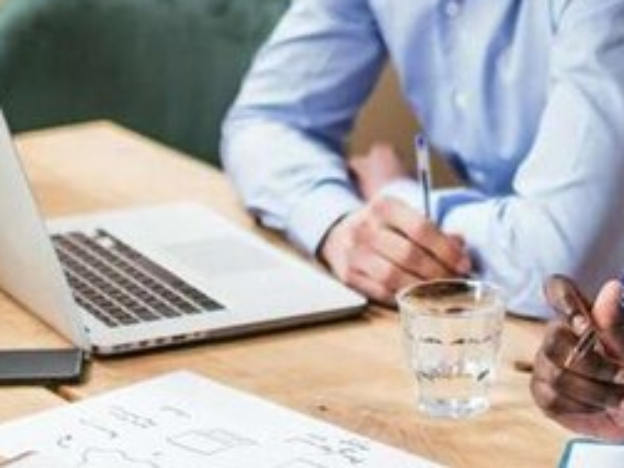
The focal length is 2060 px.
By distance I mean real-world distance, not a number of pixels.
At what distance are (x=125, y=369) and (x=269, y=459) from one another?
265 millimetres

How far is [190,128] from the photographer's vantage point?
3053mm

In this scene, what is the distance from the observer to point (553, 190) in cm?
212

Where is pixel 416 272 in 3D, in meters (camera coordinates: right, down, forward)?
(0.10, 0.04, 2.00)

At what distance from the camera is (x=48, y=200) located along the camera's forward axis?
7.62 feet

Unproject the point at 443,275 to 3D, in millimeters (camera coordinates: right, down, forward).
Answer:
(128, 40, 2006)

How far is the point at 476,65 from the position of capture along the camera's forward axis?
2424 mm

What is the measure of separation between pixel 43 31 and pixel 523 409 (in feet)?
4.70

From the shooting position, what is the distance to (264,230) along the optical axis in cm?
225

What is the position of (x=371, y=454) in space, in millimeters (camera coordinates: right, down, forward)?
(47, 169, 1593)

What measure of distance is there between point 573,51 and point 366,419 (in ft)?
2.20

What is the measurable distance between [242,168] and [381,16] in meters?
0.32

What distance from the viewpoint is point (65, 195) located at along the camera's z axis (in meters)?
2.35

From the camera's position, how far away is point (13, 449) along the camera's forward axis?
1633mm

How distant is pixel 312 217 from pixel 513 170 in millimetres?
375

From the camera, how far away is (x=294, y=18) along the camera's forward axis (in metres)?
2.63

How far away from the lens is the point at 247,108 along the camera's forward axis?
256 centimetres

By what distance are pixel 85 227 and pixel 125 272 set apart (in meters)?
0.18
